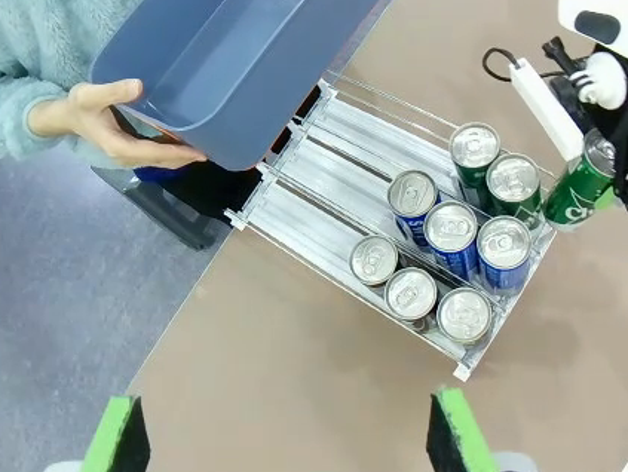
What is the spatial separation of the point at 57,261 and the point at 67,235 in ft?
0.389

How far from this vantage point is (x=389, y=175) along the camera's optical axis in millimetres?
686

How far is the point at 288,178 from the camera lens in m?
0.734

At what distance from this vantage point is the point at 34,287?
2.013 meters

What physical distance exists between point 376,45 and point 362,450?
558 millimetres

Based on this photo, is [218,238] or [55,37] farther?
[218,238]

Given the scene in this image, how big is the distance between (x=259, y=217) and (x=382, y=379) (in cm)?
27.6

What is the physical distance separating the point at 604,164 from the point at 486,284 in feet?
0.691

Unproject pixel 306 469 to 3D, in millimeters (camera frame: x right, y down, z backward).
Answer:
(-7, 286, -613)

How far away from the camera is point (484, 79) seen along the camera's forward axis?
68.1 centimetres

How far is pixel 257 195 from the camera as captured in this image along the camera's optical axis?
2.444 ft

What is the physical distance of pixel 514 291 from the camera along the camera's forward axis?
569 mm

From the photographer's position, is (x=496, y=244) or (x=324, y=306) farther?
(x=324, y=306)

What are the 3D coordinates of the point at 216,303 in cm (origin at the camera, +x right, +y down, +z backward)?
(-13.4, 9.2, -72.0)

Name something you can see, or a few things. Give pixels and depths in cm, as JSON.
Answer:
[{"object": "dispenser", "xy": [325, 168], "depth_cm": 72.0}]

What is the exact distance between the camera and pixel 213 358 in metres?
0.697

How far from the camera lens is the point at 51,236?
2069mm

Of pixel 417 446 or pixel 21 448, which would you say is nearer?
pixel 417 446
